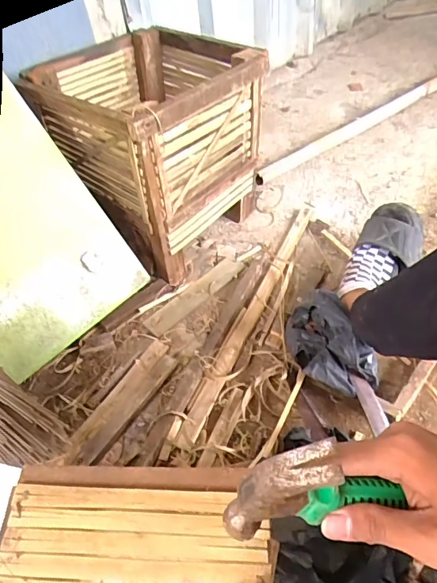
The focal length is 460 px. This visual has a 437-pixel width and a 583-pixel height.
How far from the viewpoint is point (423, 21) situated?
1952 millimetres

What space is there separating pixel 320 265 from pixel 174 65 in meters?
0.54

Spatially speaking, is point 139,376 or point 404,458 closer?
point 404,458

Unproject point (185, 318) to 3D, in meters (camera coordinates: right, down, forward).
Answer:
(-0.067, 0.056, 0.930)

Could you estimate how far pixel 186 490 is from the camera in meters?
0.38

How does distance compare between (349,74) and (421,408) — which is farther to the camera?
(349,74)

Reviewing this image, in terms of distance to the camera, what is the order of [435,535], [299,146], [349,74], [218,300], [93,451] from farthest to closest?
[349,74] > [299,146] > [218,300] > [93,451] > [435,535]

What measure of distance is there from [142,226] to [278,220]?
36.0 cm

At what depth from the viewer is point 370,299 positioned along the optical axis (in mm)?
641

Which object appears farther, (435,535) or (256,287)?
(256,287)

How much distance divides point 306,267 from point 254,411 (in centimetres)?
36.8

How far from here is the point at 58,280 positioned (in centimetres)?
81.9

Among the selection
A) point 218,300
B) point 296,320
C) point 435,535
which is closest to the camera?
point 435,535

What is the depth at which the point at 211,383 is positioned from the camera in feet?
2.70

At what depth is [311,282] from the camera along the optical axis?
3.244 feet

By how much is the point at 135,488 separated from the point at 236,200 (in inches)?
30.07

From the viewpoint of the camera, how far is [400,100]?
1.47 metres

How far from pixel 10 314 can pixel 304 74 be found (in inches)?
49.15

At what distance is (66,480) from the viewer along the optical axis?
0.38 m

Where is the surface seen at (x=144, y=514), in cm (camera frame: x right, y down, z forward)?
(-5.8, 17.6, 36.0)

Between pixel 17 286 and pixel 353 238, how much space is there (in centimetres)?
72.5

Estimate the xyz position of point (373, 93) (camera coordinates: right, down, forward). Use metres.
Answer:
(0.520, -0.664, 1.533)

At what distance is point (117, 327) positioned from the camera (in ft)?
3.01
